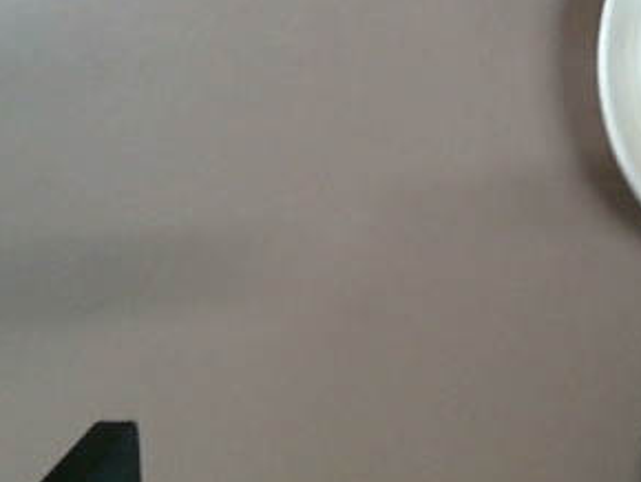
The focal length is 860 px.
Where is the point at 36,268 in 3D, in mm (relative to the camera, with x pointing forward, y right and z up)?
(381, -116, -10)

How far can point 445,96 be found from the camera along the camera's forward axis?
345mm

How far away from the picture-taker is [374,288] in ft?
1.225

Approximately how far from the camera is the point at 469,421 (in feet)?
1.277

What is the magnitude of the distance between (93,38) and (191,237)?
90 mm

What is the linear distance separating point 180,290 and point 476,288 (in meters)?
0.126

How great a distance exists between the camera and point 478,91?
34.3cm

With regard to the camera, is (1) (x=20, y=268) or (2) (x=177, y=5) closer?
(2) (x=177, y=5)

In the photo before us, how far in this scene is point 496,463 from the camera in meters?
0.395

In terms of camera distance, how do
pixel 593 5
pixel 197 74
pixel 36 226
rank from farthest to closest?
pixel 36 226 → pixel 197 74 → pixel 593 5

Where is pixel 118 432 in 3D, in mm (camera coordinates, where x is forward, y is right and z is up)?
(154, -33, -31)

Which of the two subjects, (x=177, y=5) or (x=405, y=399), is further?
(x=405, y=399)

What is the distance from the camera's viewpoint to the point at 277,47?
1.130ft

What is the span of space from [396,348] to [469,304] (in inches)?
1.47

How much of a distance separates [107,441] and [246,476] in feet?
0.871

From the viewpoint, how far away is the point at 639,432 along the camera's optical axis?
0.386 metres

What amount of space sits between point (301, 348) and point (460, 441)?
84mm

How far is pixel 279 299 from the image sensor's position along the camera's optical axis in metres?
0.378

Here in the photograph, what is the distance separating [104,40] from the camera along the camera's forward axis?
34.9 centimetres

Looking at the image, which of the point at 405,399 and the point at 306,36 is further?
the point at 405,399

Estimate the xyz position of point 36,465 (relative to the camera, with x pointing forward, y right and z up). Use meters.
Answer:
(0.409, -0.122, -0.097)

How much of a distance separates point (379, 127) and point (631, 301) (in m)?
0.135

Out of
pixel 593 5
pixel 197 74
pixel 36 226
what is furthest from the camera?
pixel 36 226
